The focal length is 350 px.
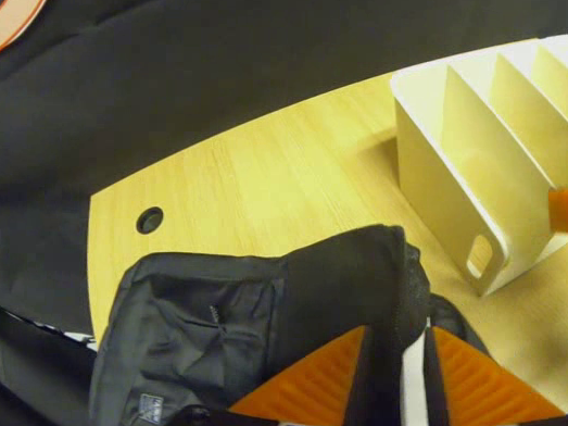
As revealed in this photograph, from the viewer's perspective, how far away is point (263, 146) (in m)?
0.59

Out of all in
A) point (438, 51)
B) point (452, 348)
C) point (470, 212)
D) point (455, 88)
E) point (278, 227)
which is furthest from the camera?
point (438, 51)

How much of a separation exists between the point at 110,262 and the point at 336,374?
542 millimetres

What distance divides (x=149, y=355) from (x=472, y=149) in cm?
47.3

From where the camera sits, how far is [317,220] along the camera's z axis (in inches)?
18.74

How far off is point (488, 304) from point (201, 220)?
0.42 m

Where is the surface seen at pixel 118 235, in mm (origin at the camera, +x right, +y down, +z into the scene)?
(-297, 45, 566)

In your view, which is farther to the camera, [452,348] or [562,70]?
[562,70]

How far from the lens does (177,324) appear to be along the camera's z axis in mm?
362

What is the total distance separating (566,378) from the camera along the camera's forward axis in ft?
0.85

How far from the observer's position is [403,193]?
1.521 ft

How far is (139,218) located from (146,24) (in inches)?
13.70

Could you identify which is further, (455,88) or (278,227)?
(278,227)

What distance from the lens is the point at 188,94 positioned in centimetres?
53.9

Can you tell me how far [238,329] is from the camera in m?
0.34

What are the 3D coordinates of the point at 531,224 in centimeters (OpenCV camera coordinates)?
(26.6, 1.7, 30.7)

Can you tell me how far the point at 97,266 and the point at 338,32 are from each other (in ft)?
1.99

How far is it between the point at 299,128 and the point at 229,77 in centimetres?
16.1

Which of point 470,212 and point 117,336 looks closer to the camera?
point 470,212

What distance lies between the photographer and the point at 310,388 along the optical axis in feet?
0.31

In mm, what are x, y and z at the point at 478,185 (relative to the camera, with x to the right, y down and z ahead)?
(247, -40, 392)

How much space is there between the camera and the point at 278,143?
588 mm

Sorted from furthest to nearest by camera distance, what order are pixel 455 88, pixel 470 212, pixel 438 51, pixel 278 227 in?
pixel 438 51, pixel 278 227, pixel 455 88, pixel 470 212
